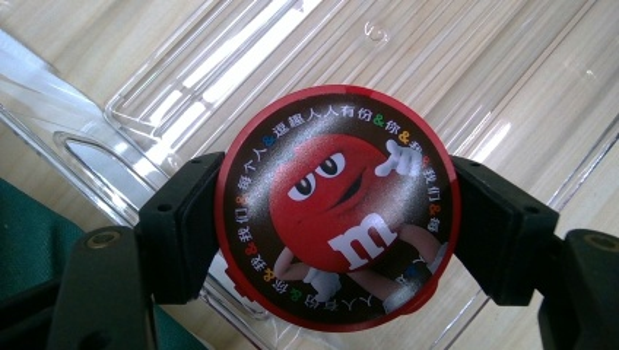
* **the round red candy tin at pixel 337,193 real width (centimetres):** 5.6
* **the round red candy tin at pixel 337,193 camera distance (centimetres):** 7.0
